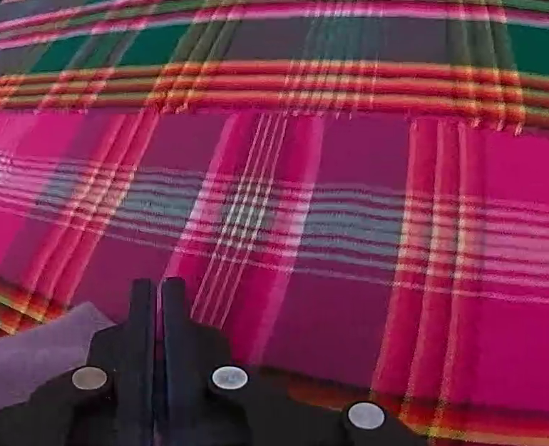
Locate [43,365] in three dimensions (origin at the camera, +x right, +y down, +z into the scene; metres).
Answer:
(-0.072, 0.049, 0.123)

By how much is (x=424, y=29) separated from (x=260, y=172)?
0.349 ft

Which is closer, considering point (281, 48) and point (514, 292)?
point (514, 292)

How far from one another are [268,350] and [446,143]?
9.5cm

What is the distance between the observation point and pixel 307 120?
0.558 feet

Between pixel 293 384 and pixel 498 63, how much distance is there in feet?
0.496

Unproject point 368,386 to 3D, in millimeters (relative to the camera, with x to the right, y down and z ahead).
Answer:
(29, 46, 118)

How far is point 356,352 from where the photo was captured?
0.406 ft

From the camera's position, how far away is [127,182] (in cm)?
17.4

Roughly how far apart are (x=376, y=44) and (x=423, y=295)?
115 mm

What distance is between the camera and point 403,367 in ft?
0.389

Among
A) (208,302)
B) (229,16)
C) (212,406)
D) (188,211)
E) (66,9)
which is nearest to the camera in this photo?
(212,406)

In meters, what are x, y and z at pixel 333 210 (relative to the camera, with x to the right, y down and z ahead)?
(0.020, -0.004, 0.148)

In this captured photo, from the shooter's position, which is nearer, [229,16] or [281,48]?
[281,48]

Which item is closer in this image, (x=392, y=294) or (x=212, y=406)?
(x=212, y=406)

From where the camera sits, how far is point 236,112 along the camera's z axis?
0.181m

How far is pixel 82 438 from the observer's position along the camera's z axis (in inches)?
2.53

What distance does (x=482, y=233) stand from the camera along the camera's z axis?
132mm

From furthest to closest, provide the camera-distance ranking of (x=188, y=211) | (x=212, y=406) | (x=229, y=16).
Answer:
(x=229, y=16), (x=188, y=211), (x=212, y=406)

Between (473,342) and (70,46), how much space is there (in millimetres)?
276

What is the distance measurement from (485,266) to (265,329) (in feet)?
0.236

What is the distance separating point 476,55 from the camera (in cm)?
16.9

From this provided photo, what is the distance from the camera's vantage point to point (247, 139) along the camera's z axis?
172 millimetres
